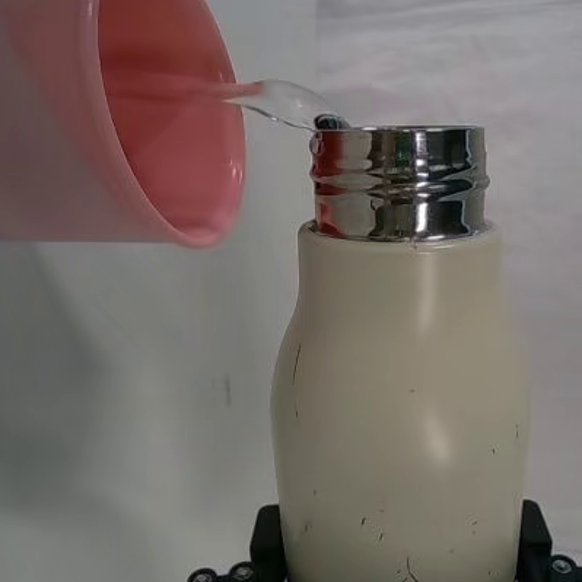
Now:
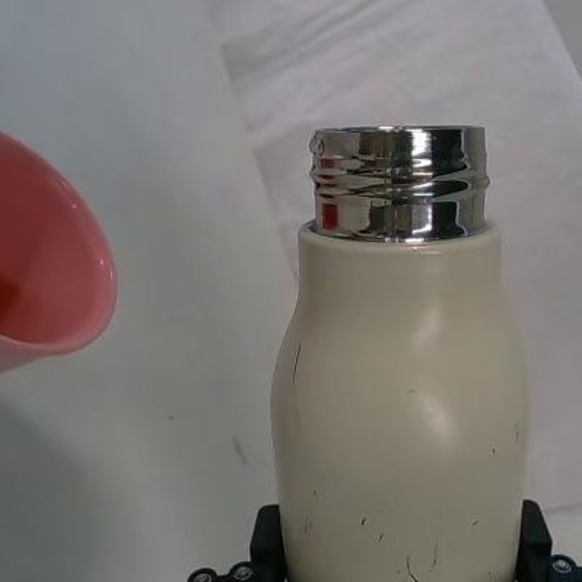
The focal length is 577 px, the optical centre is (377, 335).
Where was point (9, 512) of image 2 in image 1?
[23, 383]
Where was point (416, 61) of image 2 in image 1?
[499, 72]
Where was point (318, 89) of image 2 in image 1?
[395, 60]
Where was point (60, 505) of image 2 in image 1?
[68, 391]
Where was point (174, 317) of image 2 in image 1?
hidden
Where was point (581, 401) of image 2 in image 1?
[543, 447]
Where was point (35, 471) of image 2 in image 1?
[56, 349]
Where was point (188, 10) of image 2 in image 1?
out of view
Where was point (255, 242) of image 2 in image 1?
[294, 187]
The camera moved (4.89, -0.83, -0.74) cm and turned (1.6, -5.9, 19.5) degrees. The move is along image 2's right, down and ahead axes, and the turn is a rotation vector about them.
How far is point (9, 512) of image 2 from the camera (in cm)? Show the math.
Same point in image 1: (23, 383)
Lens distortion: small
With the camera's turn undone = (23, 383) rotated by (-1.6, 5.9, -19.5) degrees = (134, 496)
Shift in x = 134 − 9 = 125 px
Pixels from centre = 134 − 377 = -243 px
Depth = (focal length × move right − pixels from centre × move ahead) / shift = (577 × 4.89 − (-243) × (-0.74)) / 125 = (2821.53 − 179.82) / 125 = 2641.71 / 125 = 21.1 cm
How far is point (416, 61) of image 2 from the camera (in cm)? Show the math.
Same point in image 1: (499, 72)
Lens distortion: small
With the camera's turn undone = (499, 72) rotated by (-1.6, 5.9, -19.5) degrees = (465, 51)
Shift in x = 465 − 416 = 49 px
Pixels from centre = 465 − 377 = 88 px
Depth = (focal length × move right − pixels from centre × move ahead) / shift = (577 × 4.89 − 88 × (-0.74)) / 49 = (2821.53 − (-65.12)) / 49 = 2886.65 / 49 = 58.9 cm
